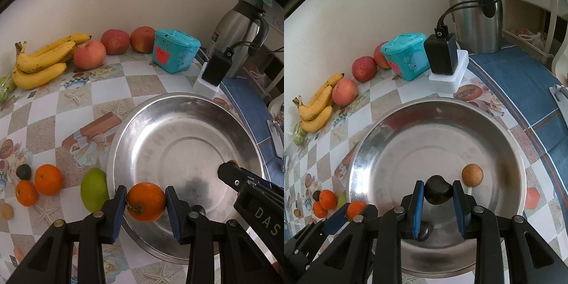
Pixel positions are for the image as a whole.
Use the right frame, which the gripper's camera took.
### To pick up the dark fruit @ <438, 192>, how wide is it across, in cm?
2.6 cm

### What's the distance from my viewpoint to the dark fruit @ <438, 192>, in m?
0.111 m

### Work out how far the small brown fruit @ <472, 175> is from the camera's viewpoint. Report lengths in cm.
14.7 cm

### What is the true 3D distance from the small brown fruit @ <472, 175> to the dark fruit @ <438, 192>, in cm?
5.4 cm

